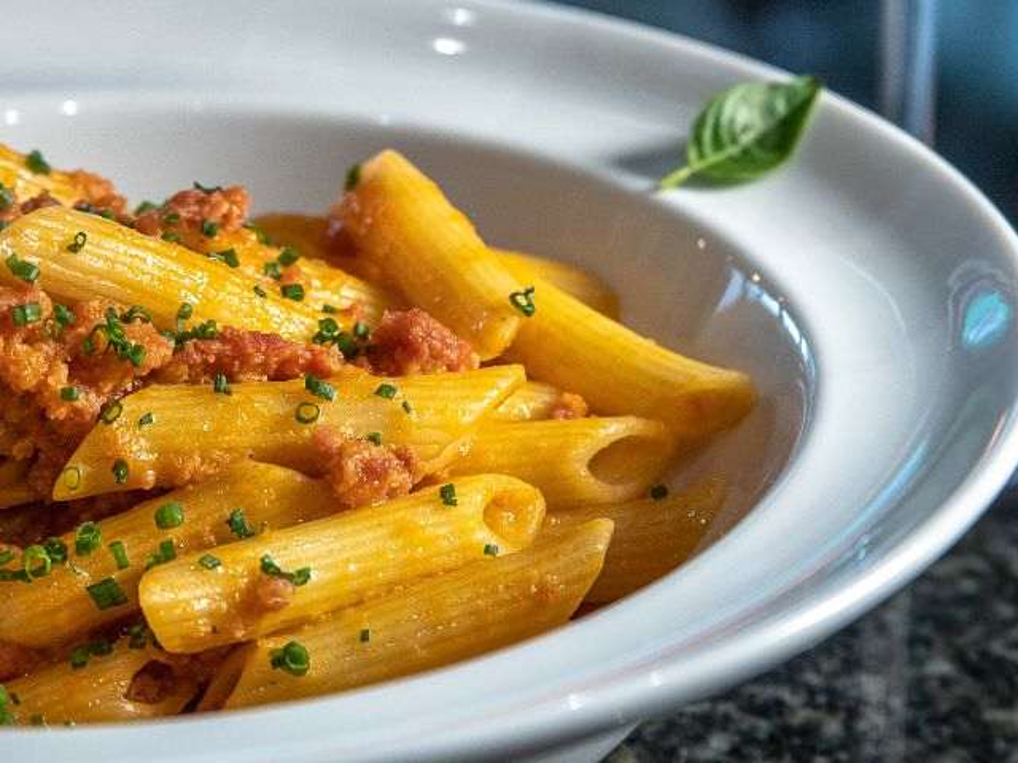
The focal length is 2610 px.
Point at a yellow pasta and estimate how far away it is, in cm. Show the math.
Position in the image: (275, 426)
Endpoints: (72, 455), (520, 382)
Span in pixels = sqrt((520 - 72)^2 + (455 - 382)^2) = 454 px
True span: about 4.9 cm
Distance from the camera = focal length * true span / span in pixels = 2610 * 4.9 / 454 = 28.2 cm
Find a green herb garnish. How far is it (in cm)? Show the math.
Position in the image: (746, 131)
Endpoints: (660, 186), (819, 83)
Span in pixels = sqrt((819 - 660)^2 + (186 - 83)^2) = 189 px
True span: about 2.4 cm
Distance from the camera = focal length * true span / span in pixels = 2610 * 2.4 / 189 = 33.1 cm
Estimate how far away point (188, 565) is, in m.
0.264
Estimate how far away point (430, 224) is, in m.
0.316
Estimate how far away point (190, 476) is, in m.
0.278
